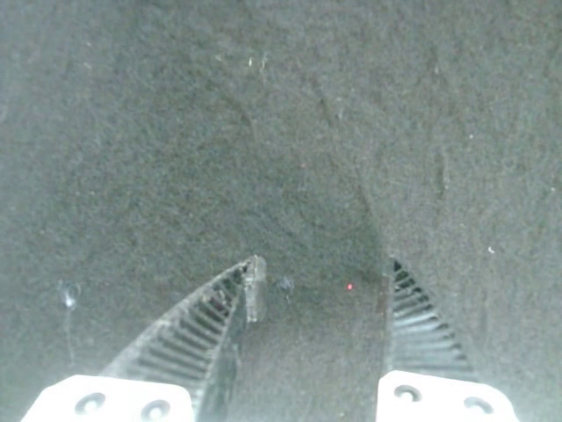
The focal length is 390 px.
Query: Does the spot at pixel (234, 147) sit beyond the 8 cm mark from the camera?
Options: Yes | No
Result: Yes
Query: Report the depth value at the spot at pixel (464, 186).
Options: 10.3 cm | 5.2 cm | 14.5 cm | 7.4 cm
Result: 14.5 cm
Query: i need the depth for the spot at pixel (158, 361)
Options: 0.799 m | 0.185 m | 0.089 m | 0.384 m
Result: 0.089 m
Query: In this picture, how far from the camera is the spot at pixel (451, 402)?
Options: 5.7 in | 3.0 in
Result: 3.0 in
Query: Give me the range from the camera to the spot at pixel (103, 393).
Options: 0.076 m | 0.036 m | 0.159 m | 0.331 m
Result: 0.076 m
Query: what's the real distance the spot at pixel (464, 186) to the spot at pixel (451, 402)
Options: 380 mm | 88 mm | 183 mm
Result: 88 mm
